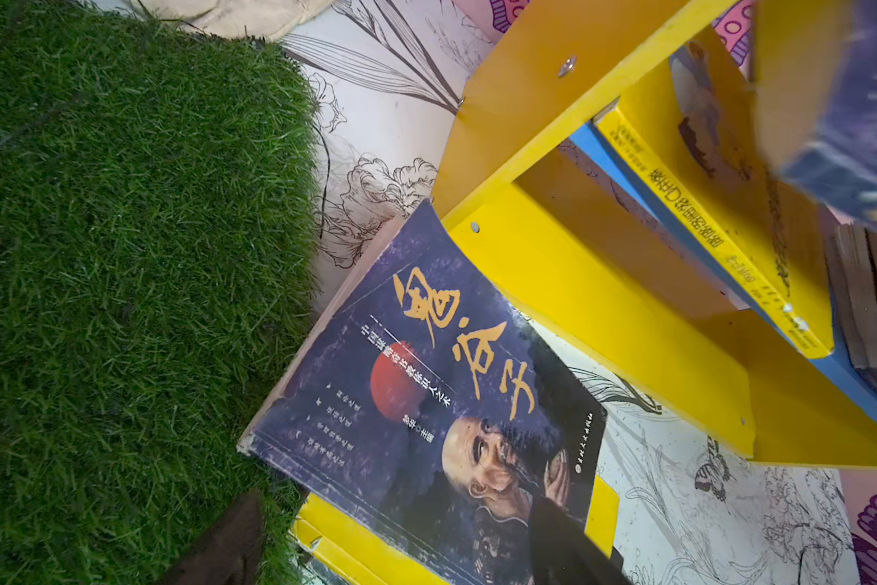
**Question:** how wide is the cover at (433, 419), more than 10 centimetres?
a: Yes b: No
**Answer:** a

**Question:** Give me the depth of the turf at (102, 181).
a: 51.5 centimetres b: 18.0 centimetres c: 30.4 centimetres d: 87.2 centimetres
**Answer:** b

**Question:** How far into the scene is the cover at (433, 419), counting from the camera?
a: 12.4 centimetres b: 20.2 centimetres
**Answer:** b

